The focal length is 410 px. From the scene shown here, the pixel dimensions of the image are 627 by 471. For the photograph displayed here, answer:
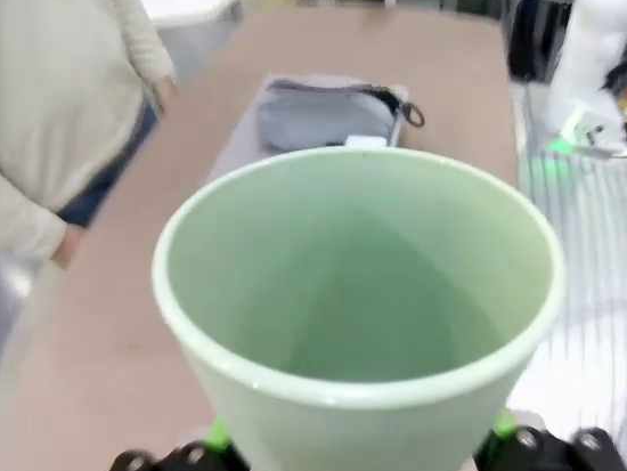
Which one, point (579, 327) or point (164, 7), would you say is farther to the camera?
point (164, 7)

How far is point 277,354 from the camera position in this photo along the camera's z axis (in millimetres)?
133

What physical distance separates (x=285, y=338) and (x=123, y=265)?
0.46 meters

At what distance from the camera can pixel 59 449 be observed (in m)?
0.39

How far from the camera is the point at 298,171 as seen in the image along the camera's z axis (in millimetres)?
115

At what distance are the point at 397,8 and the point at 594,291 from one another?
72.9 centimetres

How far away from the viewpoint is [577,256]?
61.2 centimetres

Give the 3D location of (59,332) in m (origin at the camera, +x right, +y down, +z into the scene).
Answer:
(-0.344, 0.126, 0.474)

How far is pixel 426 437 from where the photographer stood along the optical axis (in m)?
0.06

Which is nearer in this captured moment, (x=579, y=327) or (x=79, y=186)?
(x=579, y=327)

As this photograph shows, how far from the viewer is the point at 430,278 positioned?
121mm

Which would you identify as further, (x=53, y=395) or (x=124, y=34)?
(x=124, y=34)

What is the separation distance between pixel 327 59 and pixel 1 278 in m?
1.83

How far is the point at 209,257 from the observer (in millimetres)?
101

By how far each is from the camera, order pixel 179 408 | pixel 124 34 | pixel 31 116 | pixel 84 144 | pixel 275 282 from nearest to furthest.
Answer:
1. pixel 275 282
2. pixel 179 408
3. pixel 31 116
4. pixel 84 144
5. pixel 124 34

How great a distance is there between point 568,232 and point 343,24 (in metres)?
0.62

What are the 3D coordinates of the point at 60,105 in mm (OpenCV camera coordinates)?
(-391, -205, 536)

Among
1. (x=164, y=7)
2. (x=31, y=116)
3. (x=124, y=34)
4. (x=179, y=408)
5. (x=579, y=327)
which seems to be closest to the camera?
(x=179, y=408)

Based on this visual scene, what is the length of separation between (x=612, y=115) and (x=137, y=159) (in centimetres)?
92.9

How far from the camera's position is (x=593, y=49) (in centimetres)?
58.5

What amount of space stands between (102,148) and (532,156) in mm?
813

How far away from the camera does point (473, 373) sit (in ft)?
0.19

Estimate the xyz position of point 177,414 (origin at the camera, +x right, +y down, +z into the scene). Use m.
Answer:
(-0.151, 0.194, 0.406)
